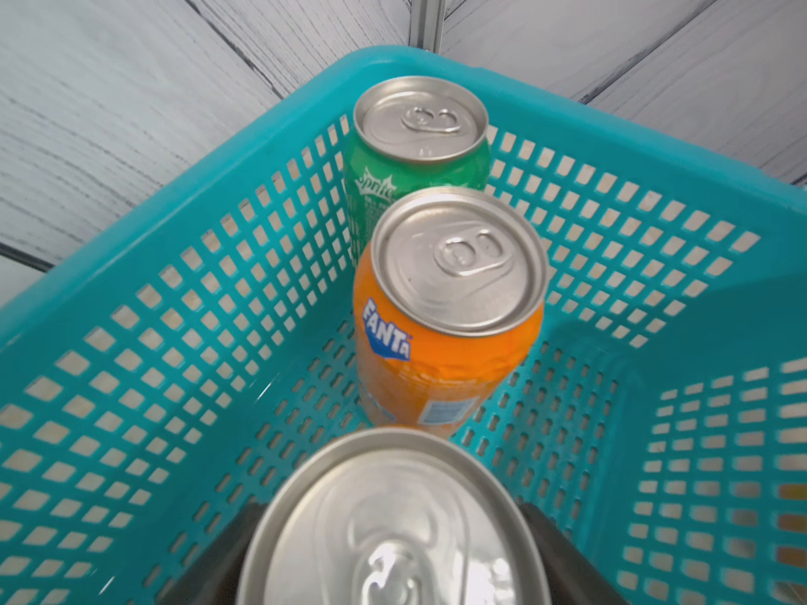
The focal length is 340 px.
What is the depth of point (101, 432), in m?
0.133
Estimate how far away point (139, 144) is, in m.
0.201
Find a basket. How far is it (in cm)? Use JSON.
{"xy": [129, 406], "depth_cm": 14.0}
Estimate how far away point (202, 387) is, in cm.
16.7
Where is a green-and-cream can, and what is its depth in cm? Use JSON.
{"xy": [419, 141], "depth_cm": 12.9}
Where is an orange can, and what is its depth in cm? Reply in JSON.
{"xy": [453, 269], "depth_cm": 9.3}
